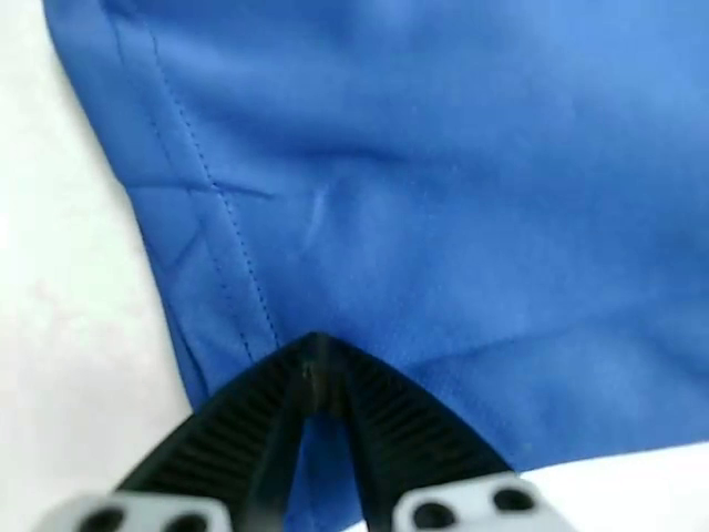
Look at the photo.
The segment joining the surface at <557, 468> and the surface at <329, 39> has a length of 4.8 inches.
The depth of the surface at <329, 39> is 4.8 inches.
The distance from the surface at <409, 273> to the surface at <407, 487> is 2.3 inches.
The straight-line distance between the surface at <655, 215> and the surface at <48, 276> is 6.2 inches.
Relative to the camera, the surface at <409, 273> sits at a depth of 5.1 inches.
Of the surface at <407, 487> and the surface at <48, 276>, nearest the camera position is the surface at <407, 487>.
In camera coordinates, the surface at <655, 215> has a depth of 4.9 inches.
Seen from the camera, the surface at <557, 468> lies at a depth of 5.0 inches.
